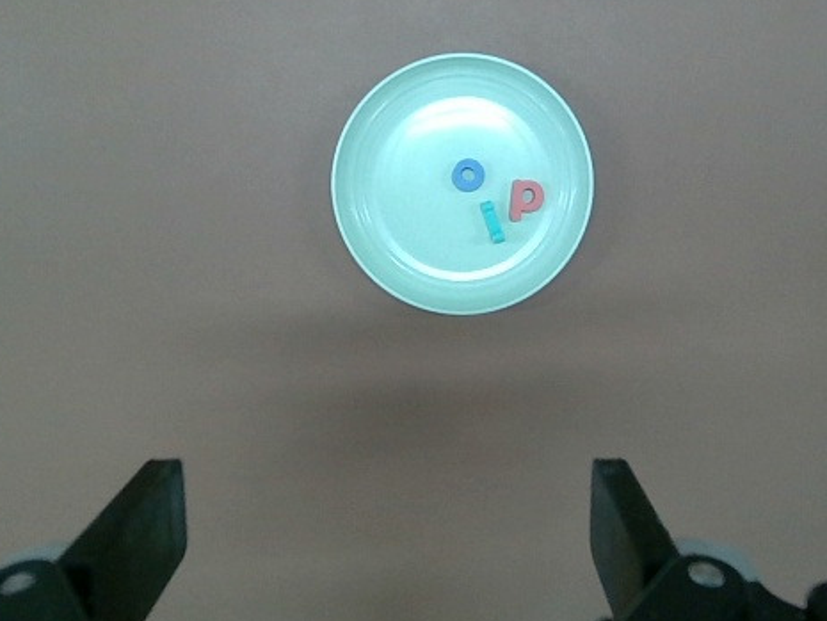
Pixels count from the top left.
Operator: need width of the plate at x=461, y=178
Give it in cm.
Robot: 20
